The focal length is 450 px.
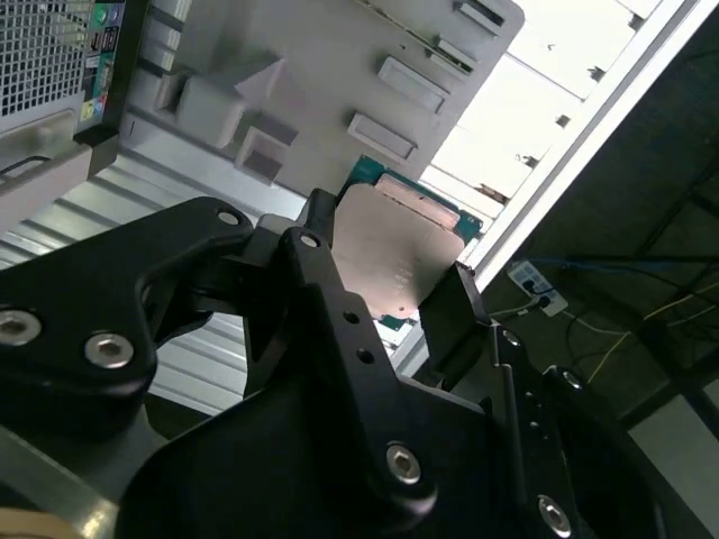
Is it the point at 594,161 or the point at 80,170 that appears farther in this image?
the point at 594,161

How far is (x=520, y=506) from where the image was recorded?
6.7 cm

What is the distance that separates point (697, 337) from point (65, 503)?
5.975 ft

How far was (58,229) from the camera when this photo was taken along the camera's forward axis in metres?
0.43

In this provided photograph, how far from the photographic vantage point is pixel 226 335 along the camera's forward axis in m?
0.50

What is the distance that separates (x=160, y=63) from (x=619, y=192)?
4.008 ft

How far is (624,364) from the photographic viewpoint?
59.81 inches

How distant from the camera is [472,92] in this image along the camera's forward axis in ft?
1.13

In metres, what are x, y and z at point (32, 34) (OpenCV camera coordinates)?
(-0.178, -0.127, 0.241)

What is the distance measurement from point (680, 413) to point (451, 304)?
1841 millimetres

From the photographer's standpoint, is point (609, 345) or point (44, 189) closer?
point (44, 189)

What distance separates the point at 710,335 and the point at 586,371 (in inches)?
15.60

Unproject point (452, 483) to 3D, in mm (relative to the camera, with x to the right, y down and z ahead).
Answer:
(16, 36, 73)

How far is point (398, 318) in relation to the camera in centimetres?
16.3

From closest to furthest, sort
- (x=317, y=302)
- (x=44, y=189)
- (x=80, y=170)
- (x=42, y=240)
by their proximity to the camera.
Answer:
(x=317, y=302)
(x=44, y=189)
(x=80, y=170)
(x=42, y=240)

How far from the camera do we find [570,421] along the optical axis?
103 mm

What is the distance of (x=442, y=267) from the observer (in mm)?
151

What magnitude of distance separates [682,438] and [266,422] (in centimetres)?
190.8

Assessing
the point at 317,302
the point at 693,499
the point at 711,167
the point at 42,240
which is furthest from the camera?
the point at 693,499

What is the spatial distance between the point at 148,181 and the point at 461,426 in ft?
1.29

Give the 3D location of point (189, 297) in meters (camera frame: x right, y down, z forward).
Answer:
(-0.038, 0.007, 0.100)

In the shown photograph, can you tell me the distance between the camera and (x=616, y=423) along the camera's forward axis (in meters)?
0.10

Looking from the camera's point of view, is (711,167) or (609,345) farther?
(609,345)
